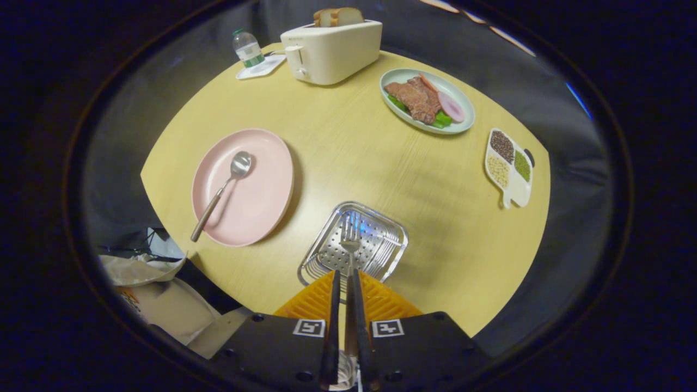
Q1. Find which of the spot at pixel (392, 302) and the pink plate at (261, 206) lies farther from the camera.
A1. The pink plate at (261, 206) lies farther out.

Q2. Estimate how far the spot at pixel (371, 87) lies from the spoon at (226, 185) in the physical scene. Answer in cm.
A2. The distance is about 35.1 cm.

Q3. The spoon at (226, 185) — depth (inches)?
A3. The depth is 9.9 in.

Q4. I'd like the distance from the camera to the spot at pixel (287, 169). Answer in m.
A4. Somewhere near 0.250 m.

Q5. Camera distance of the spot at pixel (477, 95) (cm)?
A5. It's about 29.0 cm away.

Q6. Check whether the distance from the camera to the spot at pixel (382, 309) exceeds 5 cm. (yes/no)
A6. Yes.

